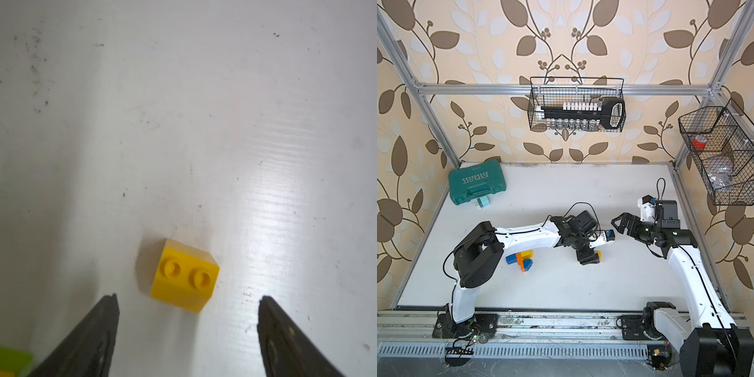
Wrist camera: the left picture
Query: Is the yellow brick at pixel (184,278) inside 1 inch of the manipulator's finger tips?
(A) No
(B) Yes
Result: (B)
